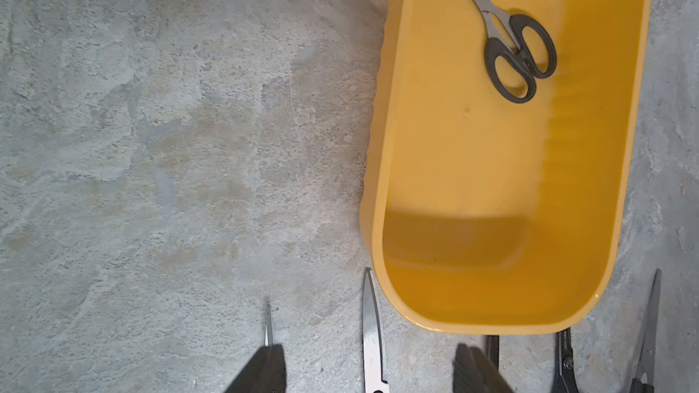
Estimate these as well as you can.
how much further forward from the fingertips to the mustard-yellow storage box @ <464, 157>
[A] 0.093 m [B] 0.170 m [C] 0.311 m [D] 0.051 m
B
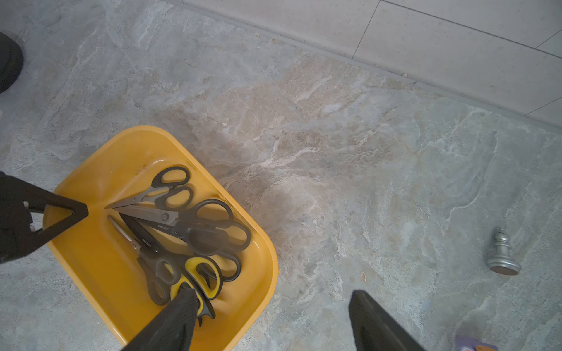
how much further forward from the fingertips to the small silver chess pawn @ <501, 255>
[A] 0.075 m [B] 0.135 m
B
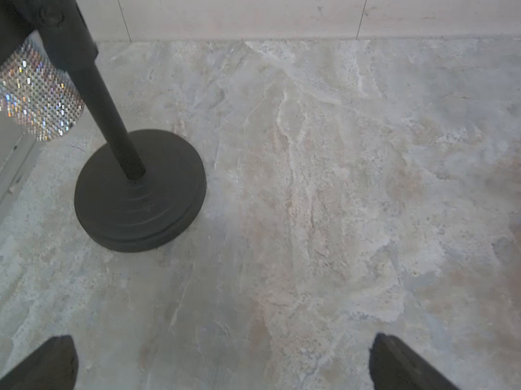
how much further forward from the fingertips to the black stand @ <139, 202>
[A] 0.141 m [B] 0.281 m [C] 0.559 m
A
